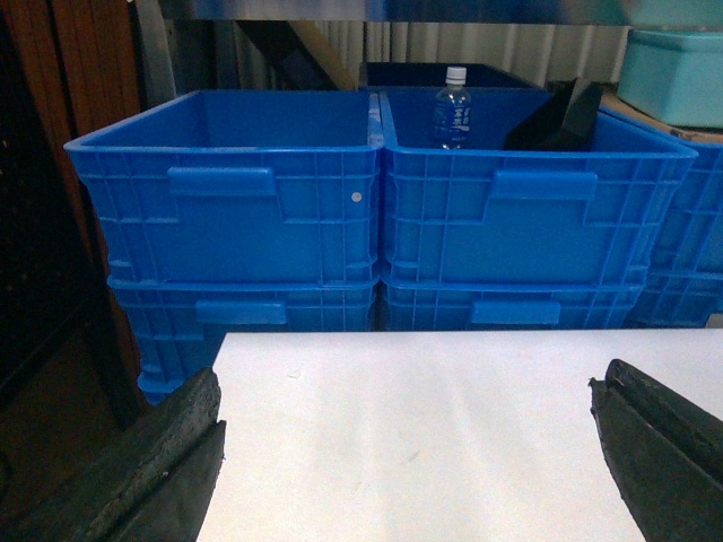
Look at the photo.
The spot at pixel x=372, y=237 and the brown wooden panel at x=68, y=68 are 655 mm apart.
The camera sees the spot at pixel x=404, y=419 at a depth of 417 mm.
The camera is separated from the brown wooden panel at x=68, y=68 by 766 mm.
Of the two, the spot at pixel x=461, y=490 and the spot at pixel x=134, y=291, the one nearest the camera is the spot at pixel x=461, y=490.
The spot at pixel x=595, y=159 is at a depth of 446 mm.
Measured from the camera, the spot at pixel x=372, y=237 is 503 mm away.
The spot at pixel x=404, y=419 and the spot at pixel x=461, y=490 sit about 83 mm from each other.
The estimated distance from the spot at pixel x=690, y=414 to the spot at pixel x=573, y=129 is 629 mm.
